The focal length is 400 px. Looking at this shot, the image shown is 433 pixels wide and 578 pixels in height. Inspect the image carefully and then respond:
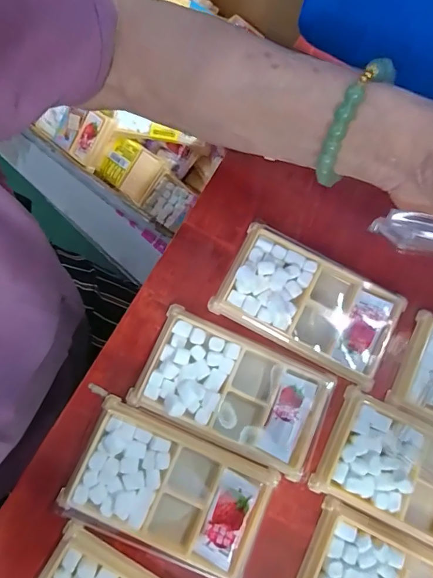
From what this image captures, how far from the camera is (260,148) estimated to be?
0.255 metres

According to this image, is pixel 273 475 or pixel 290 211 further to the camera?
pixel 290 211

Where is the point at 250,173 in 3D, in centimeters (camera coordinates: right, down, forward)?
(2.9, -9.9, 33.8)

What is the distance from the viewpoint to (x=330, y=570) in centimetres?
27.0

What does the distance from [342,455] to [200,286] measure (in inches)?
6.42

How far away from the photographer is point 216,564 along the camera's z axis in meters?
0.270

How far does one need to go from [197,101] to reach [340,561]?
1.055ft

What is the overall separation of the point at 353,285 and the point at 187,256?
0.436 feet

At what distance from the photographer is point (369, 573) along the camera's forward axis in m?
0.271

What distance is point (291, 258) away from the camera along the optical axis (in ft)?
1.019

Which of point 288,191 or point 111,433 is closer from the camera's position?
point 111,433

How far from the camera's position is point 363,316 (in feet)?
0.996

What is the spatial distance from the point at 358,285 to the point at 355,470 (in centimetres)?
13.6

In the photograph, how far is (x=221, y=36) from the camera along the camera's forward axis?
0.233 metres

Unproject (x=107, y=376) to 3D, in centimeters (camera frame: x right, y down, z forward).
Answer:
(-8.3, 6.6, 30.0)

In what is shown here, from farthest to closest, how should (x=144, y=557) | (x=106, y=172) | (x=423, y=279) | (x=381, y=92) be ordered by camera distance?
(x=106, y=172) > (x=423, y=279) > (x=144, y=557) > (x=381, y=92)

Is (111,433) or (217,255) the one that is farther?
(217,255)

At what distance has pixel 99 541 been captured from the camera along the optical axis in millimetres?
277

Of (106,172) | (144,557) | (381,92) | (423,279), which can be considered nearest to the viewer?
(381,92)

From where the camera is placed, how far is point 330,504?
287 millimetres

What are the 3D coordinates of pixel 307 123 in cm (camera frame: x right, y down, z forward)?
(5.0, -9.1, 21.7)

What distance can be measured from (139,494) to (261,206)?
23.8 centimetres

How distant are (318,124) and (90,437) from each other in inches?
10.16
